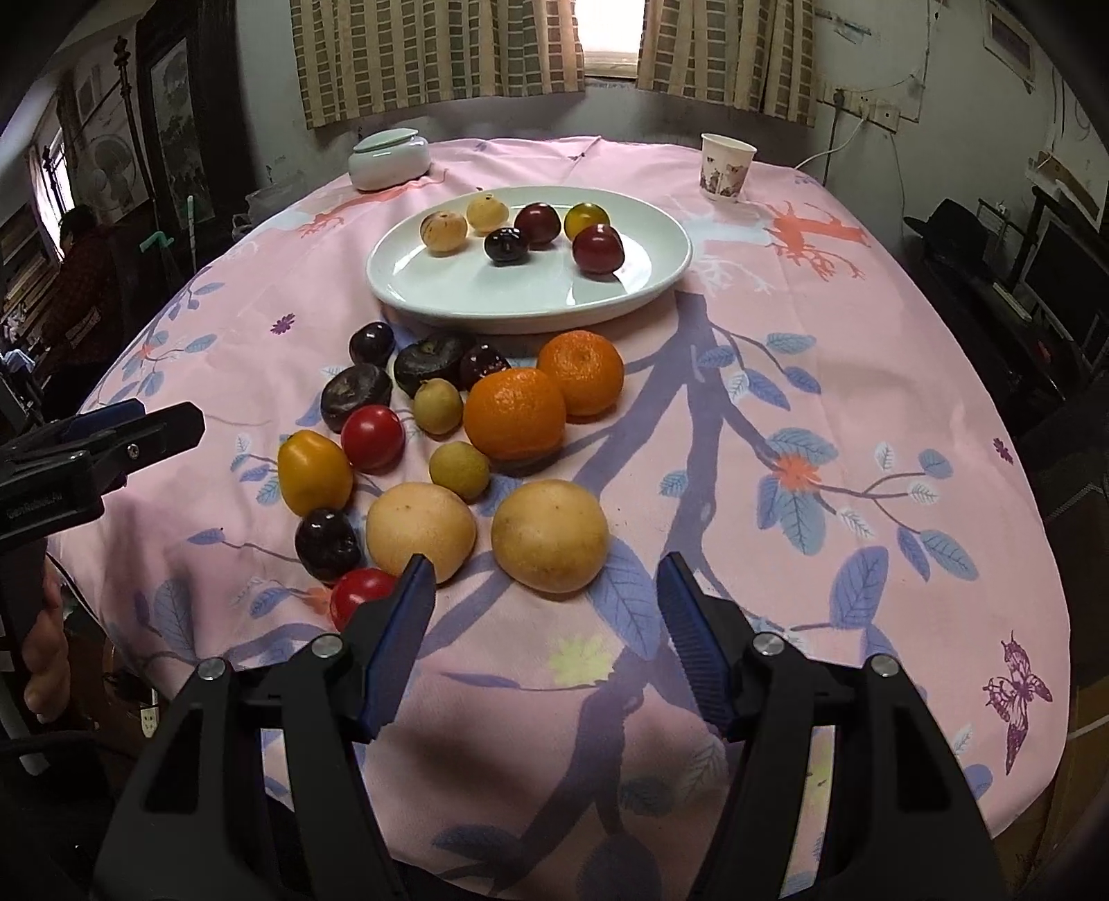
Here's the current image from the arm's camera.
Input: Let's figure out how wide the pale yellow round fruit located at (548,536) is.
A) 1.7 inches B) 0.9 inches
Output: A
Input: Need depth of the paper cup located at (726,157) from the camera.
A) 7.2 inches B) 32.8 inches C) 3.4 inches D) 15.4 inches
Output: D
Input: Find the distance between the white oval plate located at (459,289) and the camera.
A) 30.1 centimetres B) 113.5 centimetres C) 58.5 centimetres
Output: A
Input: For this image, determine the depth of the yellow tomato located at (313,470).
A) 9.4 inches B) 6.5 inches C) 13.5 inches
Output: B
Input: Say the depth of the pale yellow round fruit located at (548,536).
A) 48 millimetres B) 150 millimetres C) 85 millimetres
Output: B
